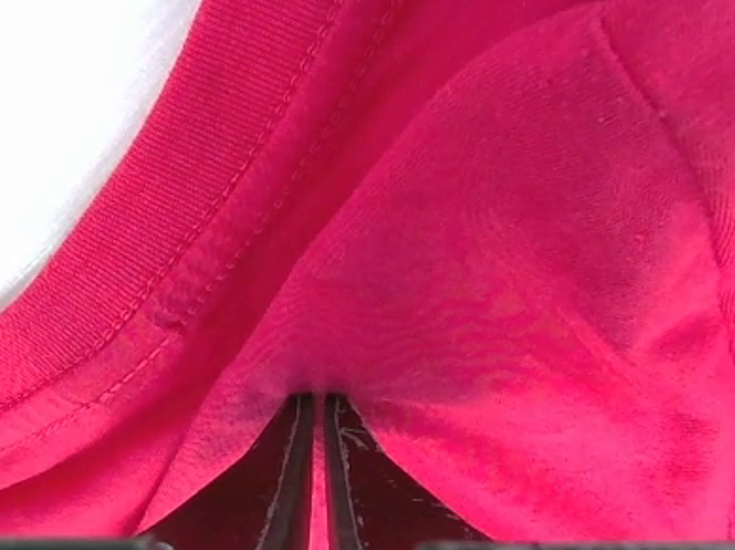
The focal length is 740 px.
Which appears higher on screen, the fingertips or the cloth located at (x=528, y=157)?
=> The cloth located at (x=528, y=157).
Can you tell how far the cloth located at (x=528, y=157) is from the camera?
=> 0.126m.
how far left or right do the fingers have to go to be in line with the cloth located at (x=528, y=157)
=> 0.036m to the right.
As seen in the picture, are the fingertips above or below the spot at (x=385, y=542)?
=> Above.
